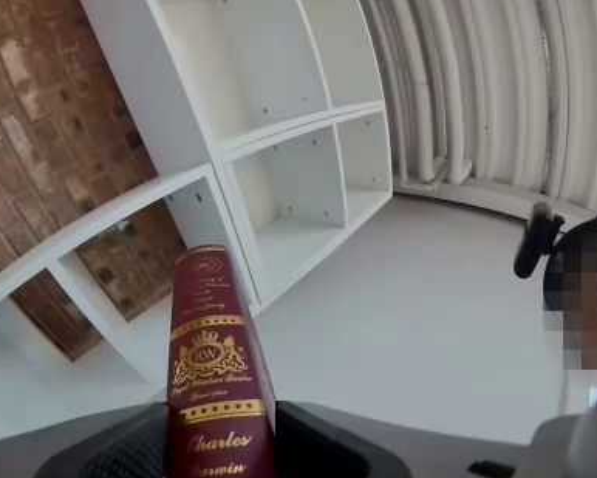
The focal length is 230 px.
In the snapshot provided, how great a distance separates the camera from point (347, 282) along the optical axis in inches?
37.69

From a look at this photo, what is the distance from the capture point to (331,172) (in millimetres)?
576

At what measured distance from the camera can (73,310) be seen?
14.48 inches

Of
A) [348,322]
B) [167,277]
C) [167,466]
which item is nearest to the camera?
[167,466]

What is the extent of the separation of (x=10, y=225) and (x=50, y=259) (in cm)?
31.8

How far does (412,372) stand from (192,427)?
2.288ft

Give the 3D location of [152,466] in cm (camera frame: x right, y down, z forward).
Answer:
(-4.5, 7.8, 4.6)

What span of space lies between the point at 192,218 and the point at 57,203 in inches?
12.19

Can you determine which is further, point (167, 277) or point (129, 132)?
point (167, 277)

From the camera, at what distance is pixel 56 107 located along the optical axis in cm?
30.7

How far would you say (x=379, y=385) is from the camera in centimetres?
56.2

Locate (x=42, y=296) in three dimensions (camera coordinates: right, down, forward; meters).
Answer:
(-0.557, 0.100, 0.309)

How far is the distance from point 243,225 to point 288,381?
0.482 meters

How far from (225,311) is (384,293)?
0.867 meters

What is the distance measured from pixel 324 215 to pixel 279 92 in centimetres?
32.1

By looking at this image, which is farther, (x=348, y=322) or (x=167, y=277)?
(x=348, y=322)

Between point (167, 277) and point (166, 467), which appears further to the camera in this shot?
point (167, 277)

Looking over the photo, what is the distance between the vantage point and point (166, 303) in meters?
0.464

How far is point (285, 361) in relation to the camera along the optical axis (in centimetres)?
65.7

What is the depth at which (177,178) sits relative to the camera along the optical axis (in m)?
0.276

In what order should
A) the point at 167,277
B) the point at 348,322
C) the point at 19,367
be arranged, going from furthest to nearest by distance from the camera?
1. the point at 348,322
2. the point at 167,277
3. the point at 19,367

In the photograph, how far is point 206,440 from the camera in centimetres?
5.7

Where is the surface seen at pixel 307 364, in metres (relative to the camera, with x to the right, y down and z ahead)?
(0.041, 0.363, 0.643)
